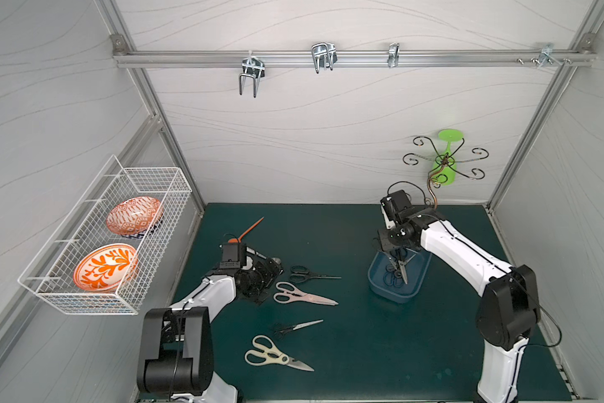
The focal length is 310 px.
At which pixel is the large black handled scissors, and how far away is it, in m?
(299, 274), 1.030 m
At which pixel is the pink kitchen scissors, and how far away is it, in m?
(286, 293), 0.984 m
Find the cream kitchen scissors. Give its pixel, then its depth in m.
(266, 351), 0.862 m
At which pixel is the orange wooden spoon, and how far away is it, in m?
(252, 227), 1.159 m
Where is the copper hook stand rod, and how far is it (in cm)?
(440, 173), 95.3 cm
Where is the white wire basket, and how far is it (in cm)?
(107, 257), 64.8 cm
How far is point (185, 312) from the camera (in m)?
0.497
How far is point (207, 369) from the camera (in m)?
0.484
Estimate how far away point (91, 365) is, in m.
0.700
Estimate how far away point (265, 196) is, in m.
1.240
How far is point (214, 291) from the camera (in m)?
0.588
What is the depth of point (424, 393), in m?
0.800
